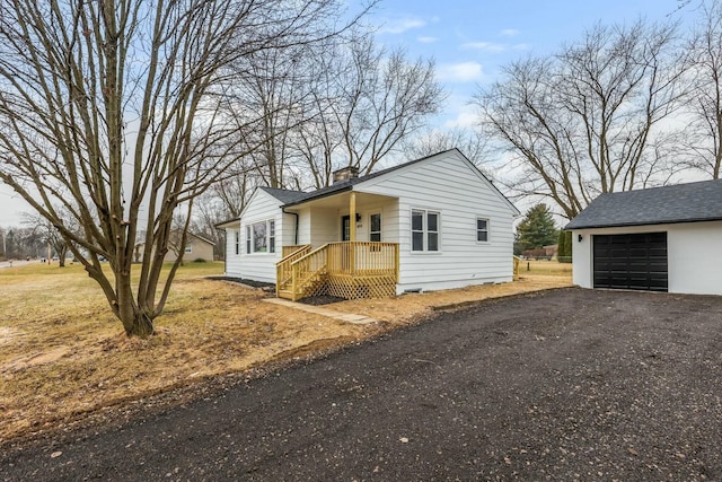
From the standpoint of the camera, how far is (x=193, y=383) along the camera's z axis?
147 inches

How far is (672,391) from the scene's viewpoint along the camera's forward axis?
331cm

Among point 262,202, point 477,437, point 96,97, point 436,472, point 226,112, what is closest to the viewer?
point 436,472

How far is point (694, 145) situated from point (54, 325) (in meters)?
29.2

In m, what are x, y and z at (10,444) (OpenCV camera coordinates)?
(-2.70, 1.57, 2.62)

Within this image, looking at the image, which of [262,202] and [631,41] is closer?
[262,202]

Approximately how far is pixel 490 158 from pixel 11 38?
2675 cm

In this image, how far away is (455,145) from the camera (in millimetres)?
27047

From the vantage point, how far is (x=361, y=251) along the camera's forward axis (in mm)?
9375

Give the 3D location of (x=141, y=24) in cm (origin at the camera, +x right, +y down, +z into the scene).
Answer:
(-301, -297, 468)

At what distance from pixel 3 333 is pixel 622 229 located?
16.0 m

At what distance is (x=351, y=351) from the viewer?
480 cm

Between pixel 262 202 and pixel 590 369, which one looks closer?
pixel 590 369

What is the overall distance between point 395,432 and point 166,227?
15.5ft

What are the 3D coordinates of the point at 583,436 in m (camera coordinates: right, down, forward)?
(1.66, 1.45, 2.54)

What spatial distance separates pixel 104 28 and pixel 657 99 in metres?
25.4

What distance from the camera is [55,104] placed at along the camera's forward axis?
15.1ft

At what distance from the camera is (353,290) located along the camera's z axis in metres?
9.11

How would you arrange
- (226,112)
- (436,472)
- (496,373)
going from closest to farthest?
(436,472) < (496,373) < (226,112)

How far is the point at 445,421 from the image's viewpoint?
2.78 meters

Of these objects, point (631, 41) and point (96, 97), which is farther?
point (631, 41)

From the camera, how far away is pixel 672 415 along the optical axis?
2828 millimetres

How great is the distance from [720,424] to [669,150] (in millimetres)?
24424
